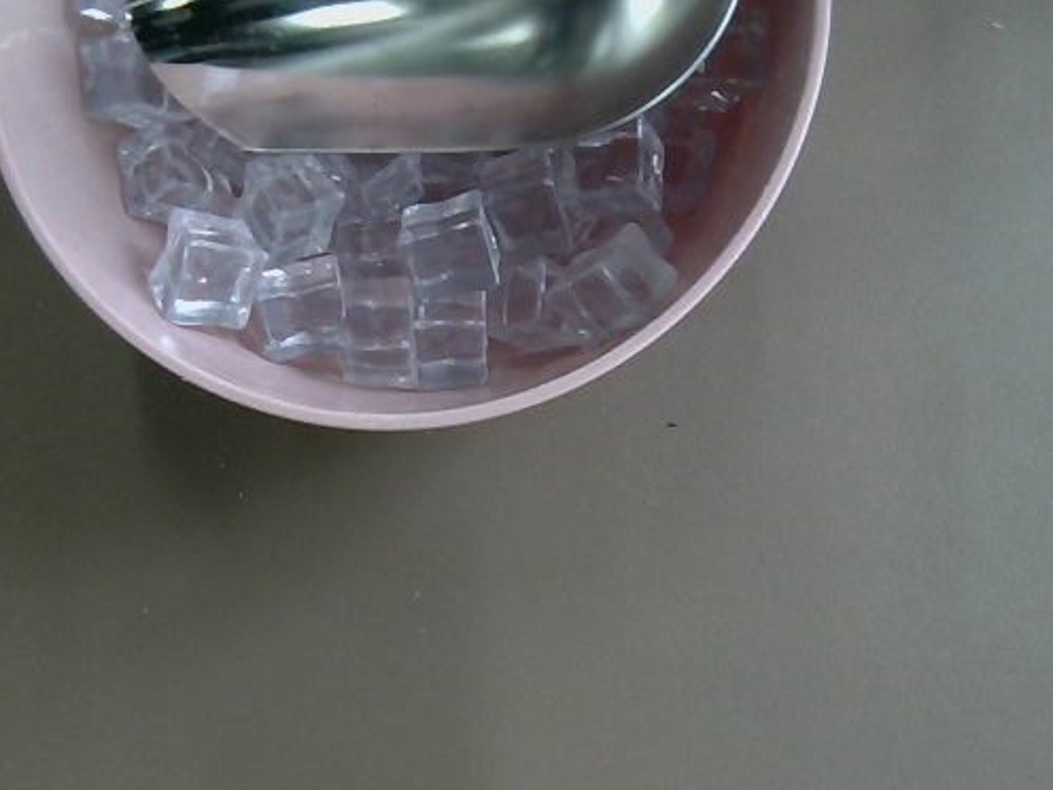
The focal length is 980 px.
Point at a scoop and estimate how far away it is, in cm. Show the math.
Position in the image: (289, 62)
Opposite edges: (153, 64), (697, 64)
Size in pixels = 697 - 153 = 544 px
Physical size ≈ 13.3 cm
Distance = focal length · physical size / size in pixels = 980 · 13.3 / 544 = 24.0 cm
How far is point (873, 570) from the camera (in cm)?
31.1
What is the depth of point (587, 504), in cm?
31.7
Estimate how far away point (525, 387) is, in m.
0.238
